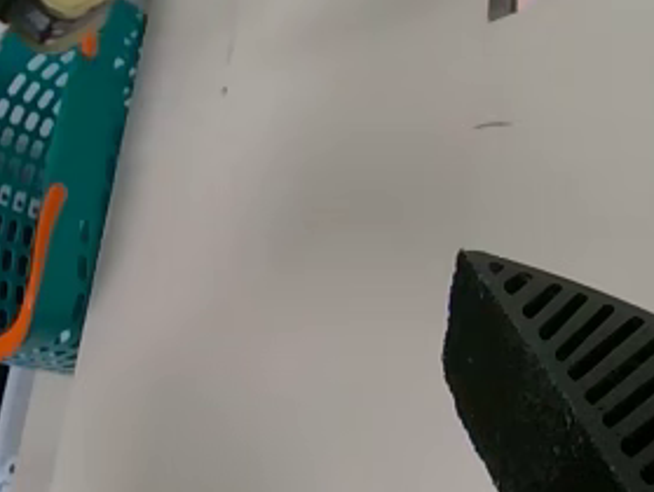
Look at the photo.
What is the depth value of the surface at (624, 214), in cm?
~46.3 centimetres

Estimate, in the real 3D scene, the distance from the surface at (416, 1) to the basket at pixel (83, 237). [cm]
~33.3 centimetres

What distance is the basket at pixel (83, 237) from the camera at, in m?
~0.757 metres

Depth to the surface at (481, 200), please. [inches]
~20.5 inches

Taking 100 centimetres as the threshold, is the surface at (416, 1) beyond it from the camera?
nope

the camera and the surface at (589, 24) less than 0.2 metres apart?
nope

